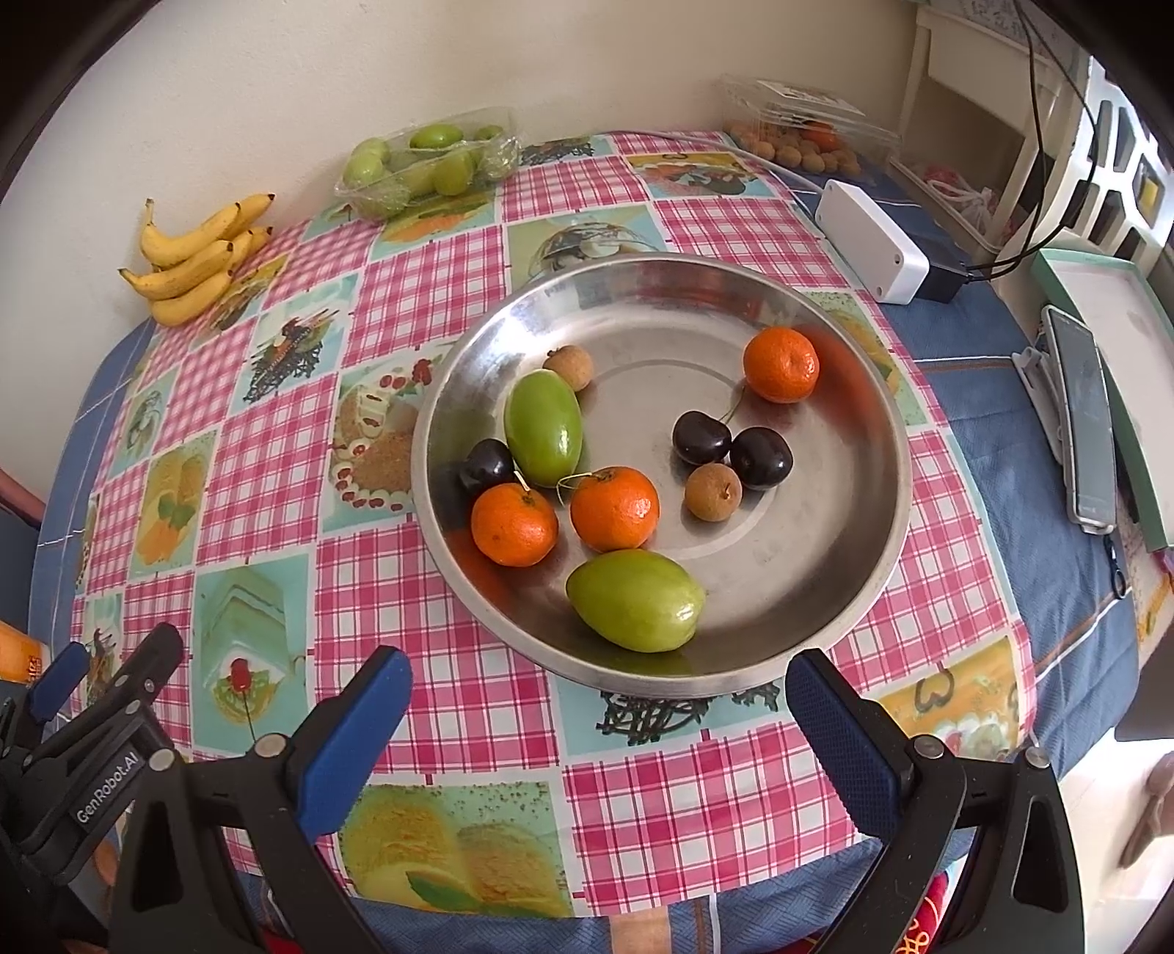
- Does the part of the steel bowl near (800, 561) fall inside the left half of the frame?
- no
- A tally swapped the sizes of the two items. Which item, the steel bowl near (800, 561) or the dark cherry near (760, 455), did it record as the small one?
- the steel bowl
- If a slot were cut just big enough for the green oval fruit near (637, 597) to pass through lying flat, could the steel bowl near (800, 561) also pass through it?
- no
